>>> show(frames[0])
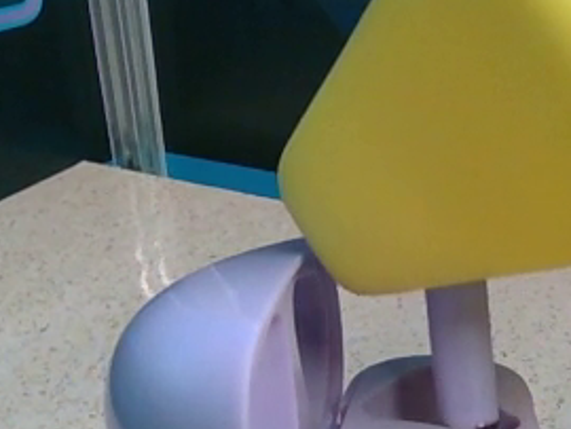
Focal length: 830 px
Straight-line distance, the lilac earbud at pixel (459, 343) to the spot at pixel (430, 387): 0.9 cm.
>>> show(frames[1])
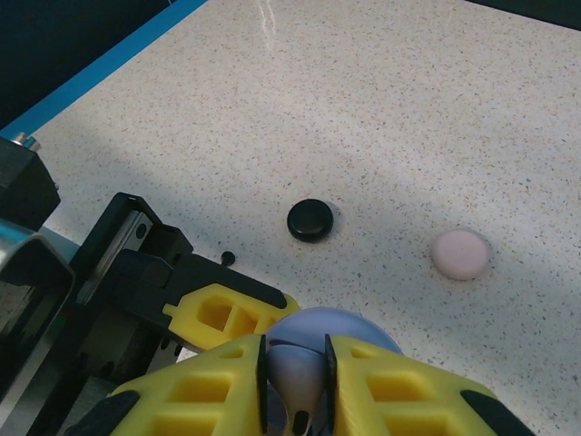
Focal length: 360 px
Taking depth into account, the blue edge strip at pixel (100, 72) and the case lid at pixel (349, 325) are 67.1 cm apart.
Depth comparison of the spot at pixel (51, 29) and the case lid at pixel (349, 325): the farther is the spot at pixel (51, 29).
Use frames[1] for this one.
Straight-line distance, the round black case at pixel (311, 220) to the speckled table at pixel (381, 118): 17.5 cm.
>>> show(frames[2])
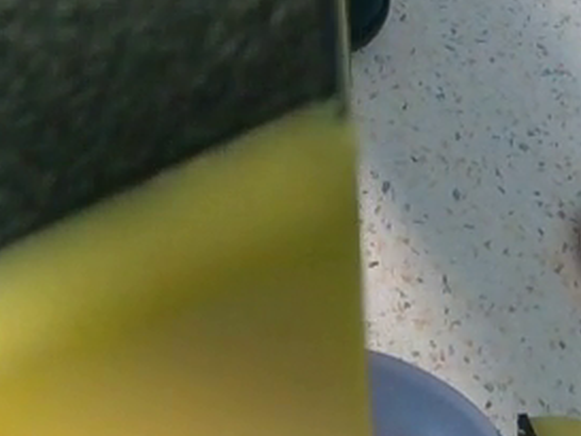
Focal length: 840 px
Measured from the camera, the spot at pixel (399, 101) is 31.4 cm away.
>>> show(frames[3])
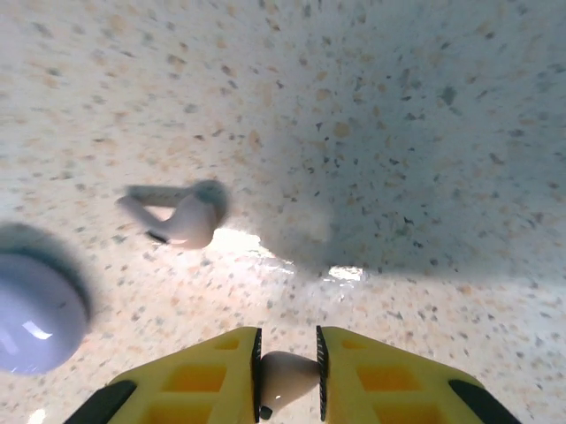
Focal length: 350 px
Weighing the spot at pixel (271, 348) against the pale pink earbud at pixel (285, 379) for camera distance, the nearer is the pale pink earbud at pixel (285, 379).
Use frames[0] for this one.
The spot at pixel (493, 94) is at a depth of 6.1 cm.
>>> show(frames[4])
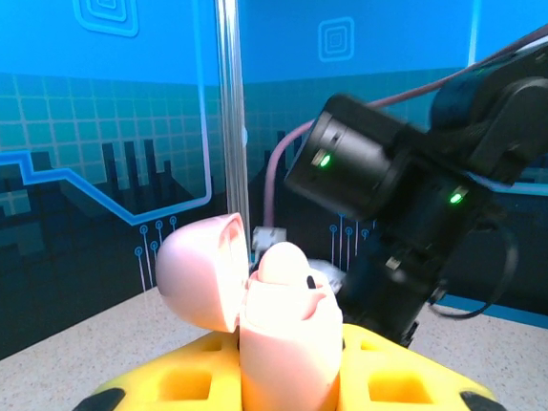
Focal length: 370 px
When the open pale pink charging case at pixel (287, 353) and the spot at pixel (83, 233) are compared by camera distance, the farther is the spot at pixel (83, 233).
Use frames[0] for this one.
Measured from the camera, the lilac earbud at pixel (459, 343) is 8.3 cm away.
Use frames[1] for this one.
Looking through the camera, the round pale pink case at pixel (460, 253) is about 32.8 cm away.
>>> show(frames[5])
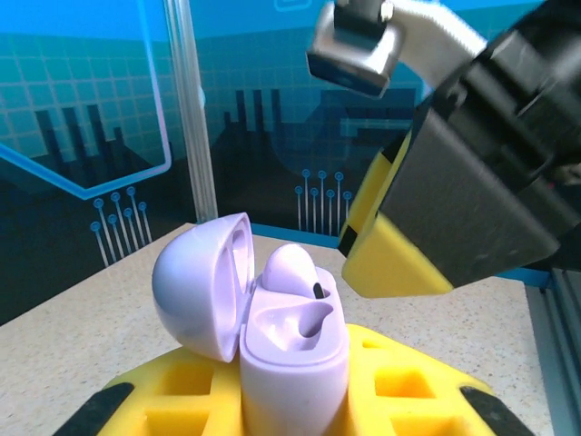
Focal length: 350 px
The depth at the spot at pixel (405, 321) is 49.2 cm.
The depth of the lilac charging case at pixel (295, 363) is 6.3 cm.
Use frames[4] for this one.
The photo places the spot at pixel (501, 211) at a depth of 23.0 cm.
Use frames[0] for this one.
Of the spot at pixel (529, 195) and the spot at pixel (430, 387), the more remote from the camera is the spot at pixel (430, 387).
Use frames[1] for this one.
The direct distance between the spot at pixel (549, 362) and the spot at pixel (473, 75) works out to 34.5 cm.
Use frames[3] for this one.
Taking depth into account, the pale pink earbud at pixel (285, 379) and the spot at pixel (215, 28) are 9.1 cm apart.
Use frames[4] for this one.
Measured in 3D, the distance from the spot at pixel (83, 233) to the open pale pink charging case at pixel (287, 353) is 65.9 cm.
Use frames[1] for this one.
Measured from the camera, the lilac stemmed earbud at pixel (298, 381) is 8.5 cm away.
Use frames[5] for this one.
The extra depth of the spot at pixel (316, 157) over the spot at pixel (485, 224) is 61.5 cm.
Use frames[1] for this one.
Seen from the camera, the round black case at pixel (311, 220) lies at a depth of 36.9 cm.
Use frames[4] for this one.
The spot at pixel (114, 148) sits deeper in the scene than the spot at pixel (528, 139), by 47.3 cm.
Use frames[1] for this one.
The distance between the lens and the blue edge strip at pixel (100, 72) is 60.2 cm.
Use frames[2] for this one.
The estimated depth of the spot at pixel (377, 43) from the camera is 32.1 cm.
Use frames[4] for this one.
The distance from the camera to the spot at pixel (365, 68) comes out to 70.5 cm.
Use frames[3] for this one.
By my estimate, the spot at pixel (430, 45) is 8.1 cm from the camera.
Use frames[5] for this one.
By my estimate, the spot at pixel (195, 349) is 7.0 cm from the camera.
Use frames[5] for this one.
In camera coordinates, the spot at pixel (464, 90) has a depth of 11.6 cm.
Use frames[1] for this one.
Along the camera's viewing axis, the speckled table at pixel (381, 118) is 44.4 cm out.
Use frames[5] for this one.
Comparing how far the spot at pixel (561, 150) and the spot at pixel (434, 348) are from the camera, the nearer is the spot at pixel (561, 150).
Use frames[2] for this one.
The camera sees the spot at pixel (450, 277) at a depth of 29.4 cm.
